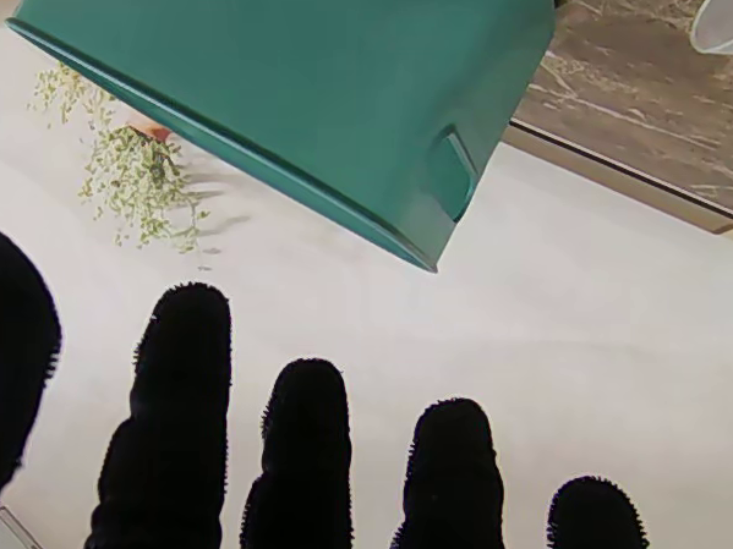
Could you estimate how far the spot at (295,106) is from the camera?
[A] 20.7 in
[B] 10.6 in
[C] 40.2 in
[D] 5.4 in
B
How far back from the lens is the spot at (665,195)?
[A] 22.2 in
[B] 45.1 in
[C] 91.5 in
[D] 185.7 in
A
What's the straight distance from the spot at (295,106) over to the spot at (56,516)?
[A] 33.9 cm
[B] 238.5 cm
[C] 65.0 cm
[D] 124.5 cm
C
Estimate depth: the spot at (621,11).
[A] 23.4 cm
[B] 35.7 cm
B
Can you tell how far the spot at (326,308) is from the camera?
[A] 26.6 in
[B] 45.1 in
A
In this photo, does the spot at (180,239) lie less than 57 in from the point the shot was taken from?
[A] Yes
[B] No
A
